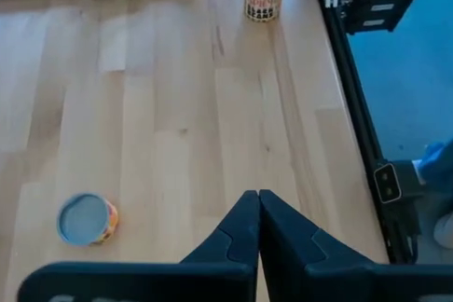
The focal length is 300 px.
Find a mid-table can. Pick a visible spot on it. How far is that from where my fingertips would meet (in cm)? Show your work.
Where the fingertips would meet: pixel (255, 203), depth ≈ 11.0 cm
Mid-table can: pixel (87, 218), depth ≈ 36.8 cm
Forward = object depth - fingertip depth = 36.8 - 11.0 = 25.8 cm
Right of the fingertips ≈ -18.2 cm
Down from the fingertips ≈ 6.4 cm
Total distance = √(forward² + right² + down²) = √(25.8² + (-18.2)² + 6.4²) = 32.2 cm
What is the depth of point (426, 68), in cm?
139.0
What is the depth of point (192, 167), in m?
0.42
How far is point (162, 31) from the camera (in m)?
0.50
